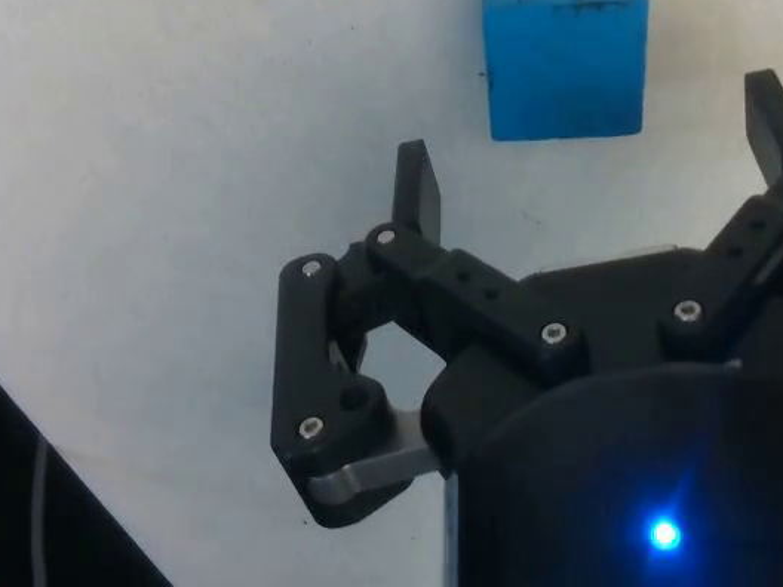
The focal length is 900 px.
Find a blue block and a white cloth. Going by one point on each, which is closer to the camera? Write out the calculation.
Blue block: pixel (565, 31), depth ≈ 27.0 cm
White cloth: pixel (208, 55), depth ≈ 34.2 cm
Comparison: 27.0 < 34.2
Answer: blue block
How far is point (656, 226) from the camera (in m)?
0.38
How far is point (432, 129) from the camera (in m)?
0.36
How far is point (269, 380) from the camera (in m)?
0.47
